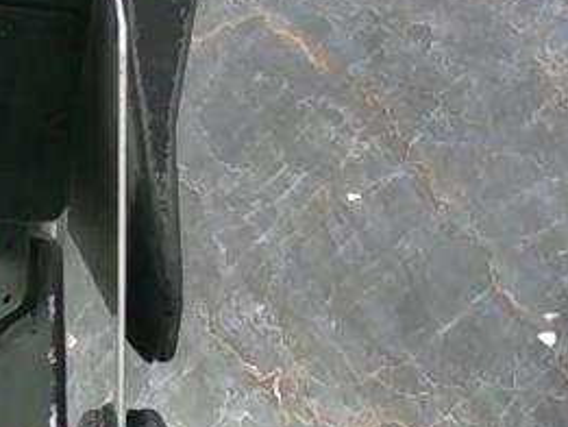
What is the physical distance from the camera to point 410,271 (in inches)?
14.11

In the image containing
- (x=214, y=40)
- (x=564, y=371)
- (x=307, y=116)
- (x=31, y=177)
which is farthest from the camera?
(x=214, y=40)

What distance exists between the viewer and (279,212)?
16.34 inches

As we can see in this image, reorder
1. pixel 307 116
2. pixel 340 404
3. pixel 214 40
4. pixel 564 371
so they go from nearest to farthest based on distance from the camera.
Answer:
pixel 564 371
pixel 340 404
pixel 307 116
pixel 214 40

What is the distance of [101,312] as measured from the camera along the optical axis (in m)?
0.45

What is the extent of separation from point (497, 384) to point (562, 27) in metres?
0.15

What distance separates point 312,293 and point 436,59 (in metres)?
0.11

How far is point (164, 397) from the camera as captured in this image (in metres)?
0.39

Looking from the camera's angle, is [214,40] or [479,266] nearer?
[479,266]

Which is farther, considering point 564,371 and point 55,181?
point 564,371

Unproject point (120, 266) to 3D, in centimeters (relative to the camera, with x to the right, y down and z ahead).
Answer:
(-3.0, 1.0, 16.9)

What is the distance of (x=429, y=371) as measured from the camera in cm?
32.9

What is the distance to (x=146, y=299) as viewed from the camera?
6.38 inches

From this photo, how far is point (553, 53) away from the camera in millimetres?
378

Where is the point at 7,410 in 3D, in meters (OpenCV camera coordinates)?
(-0.137, 0.097, 0.446)

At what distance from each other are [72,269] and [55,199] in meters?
0.27

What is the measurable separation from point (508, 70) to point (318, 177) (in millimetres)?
85

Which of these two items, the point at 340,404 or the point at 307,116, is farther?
the point at 307,116

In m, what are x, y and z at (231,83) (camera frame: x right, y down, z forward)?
(-0.028, -0.065, 0.489)

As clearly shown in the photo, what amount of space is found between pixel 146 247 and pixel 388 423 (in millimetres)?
186

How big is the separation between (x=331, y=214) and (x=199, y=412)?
98mm

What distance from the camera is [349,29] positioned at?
456 mm

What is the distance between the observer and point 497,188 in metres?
0.36
